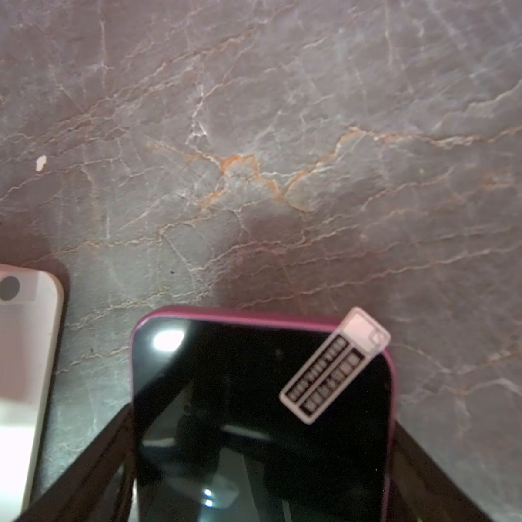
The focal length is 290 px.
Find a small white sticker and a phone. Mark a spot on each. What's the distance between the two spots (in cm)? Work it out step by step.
Small white sticker: pixel (333, 366), depth ≈ 7.1 cm
Phone: pixel (264, 420), depth ≈ 7.5 cm
Gap across the image ≈ 2.2 cm
Depth gap = 7.5 - 7.1 = 0.4 cm
Distance = √(gap across the image² + depth gap²) = √(2.2² + 0.4²) = 2.2 cm
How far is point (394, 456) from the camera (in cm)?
7.4
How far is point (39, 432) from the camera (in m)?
0.12
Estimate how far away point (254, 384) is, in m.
0.07
